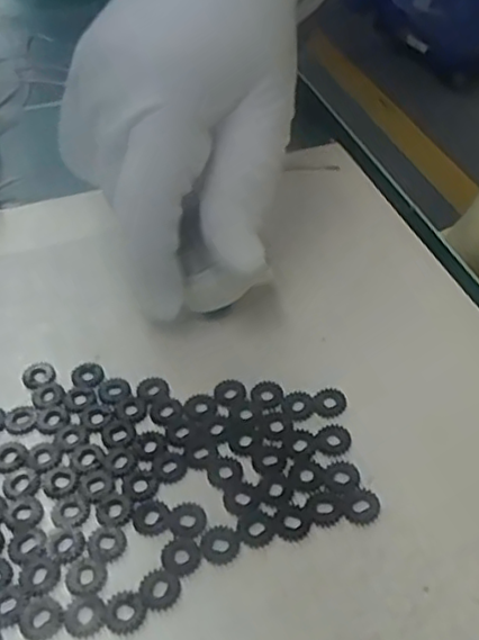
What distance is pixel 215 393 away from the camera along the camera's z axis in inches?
9.26

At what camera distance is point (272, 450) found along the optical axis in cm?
21.9

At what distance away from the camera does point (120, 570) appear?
0.193 metres

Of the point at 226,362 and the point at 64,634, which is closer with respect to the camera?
the point at 64,634

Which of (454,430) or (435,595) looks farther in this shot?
(454,430)

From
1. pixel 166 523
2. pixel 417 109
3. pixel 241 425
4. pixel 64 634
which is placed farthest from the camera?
pixel 417 109

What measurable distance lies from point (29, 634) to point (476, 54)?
2059 mm

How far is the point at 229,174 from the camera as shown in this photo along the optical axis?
0.770 ft

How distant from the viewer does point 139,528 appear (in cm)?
20.2

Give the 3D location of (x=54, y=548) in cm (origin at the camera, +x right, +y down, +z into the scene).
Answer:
(-5.1, 6.3, 19.8)

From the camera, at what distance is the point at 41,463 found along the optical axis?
0.218m

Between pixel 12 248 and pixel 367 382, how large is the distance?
16.0cm

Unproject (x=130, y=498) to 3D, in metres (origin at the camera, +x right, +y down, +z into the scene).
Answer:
(-0.032, 0.052, 0.209)

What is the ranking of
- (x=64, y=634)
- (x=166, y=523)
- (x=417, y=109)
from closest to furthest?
(x=64, y=634) → (x=166, y=523) → (x=417, y=109)

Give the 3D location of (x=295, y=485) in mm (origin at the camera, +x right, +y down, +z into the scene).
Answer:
(16, 48, 210)

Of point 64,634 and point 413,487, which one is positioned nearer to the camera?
point 64,634

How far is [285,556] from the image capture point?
0.642 ft

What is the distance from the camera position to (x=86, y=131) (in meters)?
0.240

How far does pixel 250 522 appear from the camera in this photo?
202 millimetres

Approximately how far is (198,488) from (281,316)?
75 mm

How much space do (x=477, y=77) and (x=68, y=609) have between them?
205.0cm

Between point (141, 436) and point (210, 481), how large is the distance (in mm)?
27

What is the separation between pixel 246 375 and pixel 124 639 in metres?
0.091
